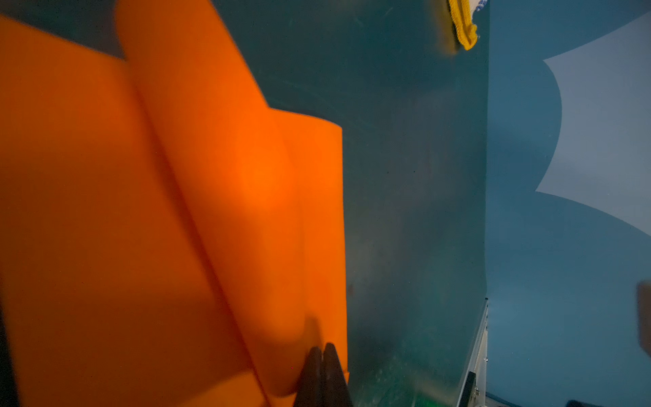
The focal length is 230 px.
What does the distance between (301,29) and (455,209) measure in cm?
24.4

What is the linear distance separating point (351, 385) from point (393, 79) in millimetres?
162

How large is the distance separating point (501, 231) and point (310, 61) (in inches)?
21.26

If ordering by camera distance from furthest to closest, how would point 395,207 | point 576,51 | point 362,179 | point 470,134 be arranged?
point 576,51, point 470,134, point 395,207, point 362,179

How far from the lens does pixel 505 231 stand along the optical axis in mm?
466

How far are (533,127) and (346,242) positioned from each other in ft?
1.624

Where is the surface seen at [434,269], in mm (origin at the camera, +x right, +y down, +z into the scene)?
(104, 47, 212)

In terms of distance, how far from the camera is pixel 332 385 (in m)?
0.069

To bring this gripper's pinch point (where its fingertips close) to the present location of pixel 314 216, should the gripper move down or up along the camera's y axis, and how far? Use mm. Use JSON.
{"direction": "up", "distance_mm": 50}

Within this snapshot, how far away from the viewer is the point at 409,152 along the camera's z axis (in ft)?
0.526

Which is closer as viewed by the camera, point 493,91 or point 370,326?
point 370,326

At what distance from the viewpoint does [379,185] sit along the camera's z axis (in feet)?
0.425

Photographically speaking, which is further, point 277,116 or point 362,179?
point 362,179

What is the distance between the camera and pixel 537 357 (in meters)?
0.505

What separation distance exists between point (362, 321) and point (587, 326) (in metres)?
0.597

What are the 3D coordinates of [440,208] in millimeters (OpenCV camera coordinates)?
(113, -6, 219)

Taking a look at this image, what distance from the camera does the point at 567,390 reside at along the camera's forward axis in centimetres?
49.0

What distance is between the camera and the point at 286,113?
79 millimetres

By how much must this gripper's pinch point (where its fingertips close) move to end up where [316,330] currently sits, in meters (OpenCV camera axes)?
(-0.002, -0.008, -0.003)

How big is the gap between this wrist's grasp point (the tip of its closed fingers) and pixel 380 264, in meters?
0.057

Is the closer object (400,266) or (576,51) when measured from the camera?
(400,266)

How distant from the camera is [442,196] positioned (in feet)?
0.728

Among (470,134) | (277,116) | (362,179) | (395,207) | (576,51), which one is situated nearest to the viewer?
(277,116)

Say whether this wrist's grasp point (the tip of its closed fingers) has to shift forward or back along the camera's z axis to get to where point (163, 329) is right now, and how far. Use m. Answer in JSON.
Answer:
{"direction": "back", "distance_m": 0.038}

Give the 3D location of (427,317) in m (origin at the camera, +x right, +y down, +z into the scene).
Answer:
(0.092, 0.084, 0.201)

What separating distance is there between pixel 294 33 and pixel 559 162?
533 mm

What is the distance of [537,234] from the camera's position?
441 millimetres
